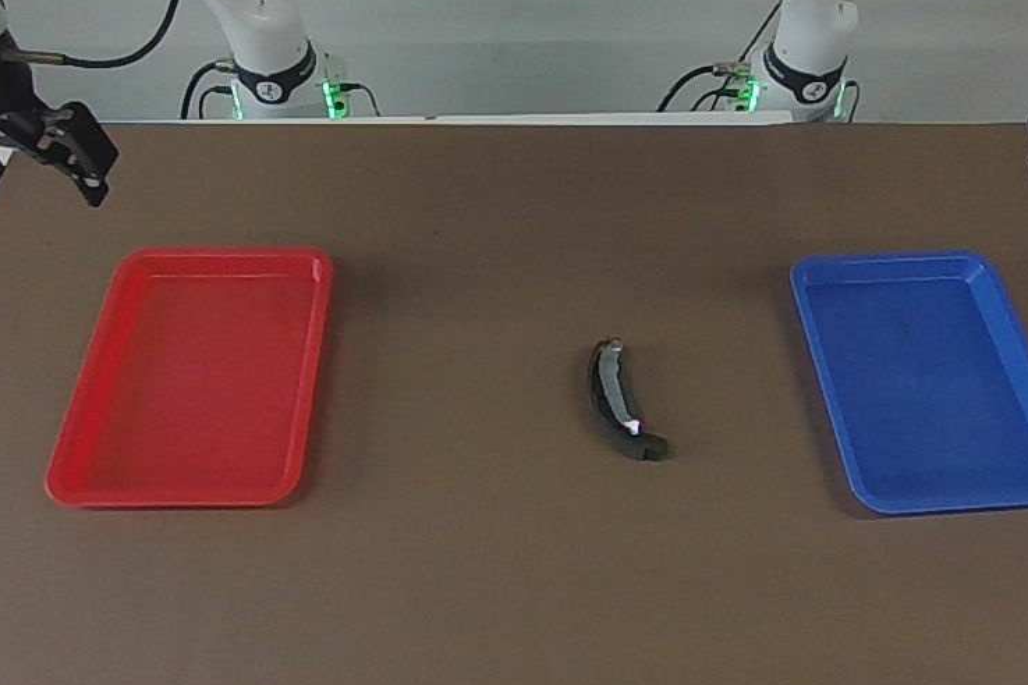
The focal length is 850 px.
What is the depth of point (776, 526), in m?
0.906
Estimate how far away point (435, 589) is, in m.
0.860
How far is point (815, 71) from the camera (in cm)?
128.4
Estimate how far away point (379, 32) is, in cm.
185.7
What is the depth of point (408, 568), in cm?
87.5
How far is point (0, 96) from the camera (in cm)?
58.6
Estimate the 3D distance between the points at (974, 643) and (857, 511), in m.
0.159
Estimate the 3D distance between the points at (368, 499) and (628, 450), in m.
0.286
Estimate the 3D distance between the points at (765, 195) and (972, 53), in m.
1.119
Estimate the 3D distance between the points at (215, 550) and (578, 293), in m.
0.504
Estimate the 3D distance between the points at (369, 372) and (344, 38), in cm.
109.7
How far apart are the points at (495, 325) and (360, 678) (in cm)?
41.7
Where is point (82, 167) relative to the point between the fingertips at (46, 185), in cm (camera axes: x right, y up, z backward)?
6.2, 0.7, 5.9
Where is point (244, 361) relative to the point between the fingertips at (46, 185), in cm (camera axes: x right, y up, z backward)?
5.9, -17.1, -29.9
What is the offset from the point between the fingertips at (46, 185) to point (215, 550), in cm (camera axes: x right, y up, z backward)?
7.4, -35.5, -17.1
